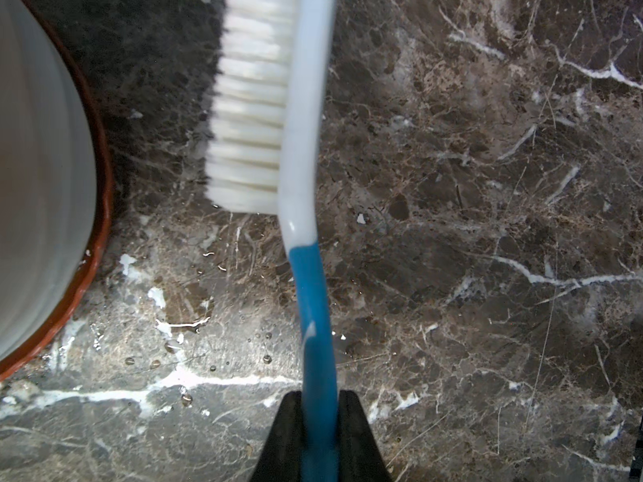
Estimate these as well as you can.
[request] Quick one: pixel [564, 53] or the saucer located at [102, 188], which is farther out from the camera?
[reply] pixel [564, 53]
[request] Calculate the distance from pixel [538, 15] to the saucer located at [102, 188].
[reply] 31.7 centimeters
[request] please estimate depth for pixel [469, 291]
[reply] 20.9 centimeters
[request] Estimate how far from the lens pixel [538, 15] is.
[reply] 21.0 centimeters
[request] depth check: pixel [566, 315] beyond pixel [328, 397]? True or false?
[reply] true
